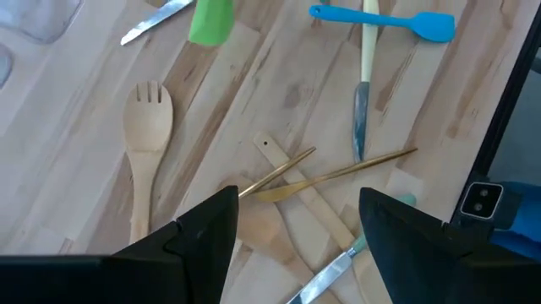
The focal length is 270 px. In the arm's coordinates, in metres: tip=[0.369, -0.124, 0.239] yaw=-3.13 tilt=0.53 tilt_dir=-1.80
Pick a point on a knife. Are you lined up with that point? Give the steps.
Knife: at (363, 101)
Going straight down, the gripper lands at: (256, 200)
Offset right in the picture ≈ 0.134 m
Offset up in the picture ≈ 0.124 m
Picture right, in the arm's axes = (cos(yaw), sin(yaw)) = (cos(-3.13), sin(-3.13)) = (-1.000, -0.012)
Picture up, in the arm's axes = (-sin(yaw), cos(yaw)) = (0.012, -1.000)
Move = offset right × picture right + offset up × picture up = 0.134 × (-1.000, -0.012) + 0.124 × (0.012, -1.000) = (-0.133, -0.126) m
Target = tip + move = (0.369, -0.124) + (-0.133, -0.126) = (0.236, -0.250) m
Distance to move = √((-0.133)² + (-0.126)²) = 0.183 m
Lined up (within 0.02 m)? 0.183 ≥ 0.02, so no
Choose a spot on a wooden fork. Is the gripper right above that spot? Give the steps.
Wooden fork: at (148, 127)
Going straight down, the gripper lands at: (256, 200)
Offset right in the picture ≈ -0.131 m
Offset up in the picture ≈ 0.087 m
Picture right, in the arm's axes = (cos(yaw), sin(yaw)) = (cos(-3.13), sin(-3.13)) = (-1.000, -0.012)
Picture up, in the arm's axes = (-sin(yaw), cos(yaw)) = (0.012, -1.000)
Move = offset right × picture right + offset up × picture up = -0.131 × (-1.000, -0.012) + 0.087 × (0.012, -1.000) = (0.132, -0.085) m
Target = tip + move = (0.369, -0.124) + (0.132, -0.085) = (0.501, -0.209) m
Distance to move = √(0.132² + (-0.085)²) = 0.157 m
Lined up (within 0.02 m)? 0.157 ≥ 0.02, so no
